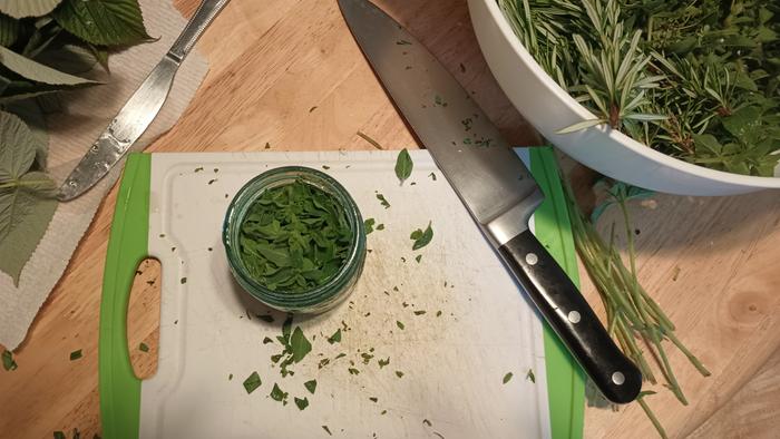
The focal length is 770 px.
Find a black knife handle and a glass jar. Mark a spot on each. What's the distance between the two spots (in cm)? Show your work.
Black knife handle: at (571, 318), depth ≈ 43.9 cm
Glass jar: at (317, 293), depth ≈ 40.2 cm
Offset in the image plane ≈ 14.1 cm
Depth offset = 43.9 − 40.2 = 3.7 cm
Total distance = √(offset in the image plane² + depth offset²) = √(14.1² + 3.7²) = 14.6 cm
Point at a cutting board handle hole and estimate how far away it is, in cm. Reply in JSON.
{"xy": [145, 318], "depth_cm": 45.7}
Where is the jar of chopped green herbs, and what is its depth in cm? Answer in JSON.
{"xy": [295, 240], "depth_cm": 42.7}
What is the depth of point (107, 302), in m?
0.450
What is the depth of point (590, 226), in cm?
46.8
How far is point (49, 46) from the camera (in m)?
0.464
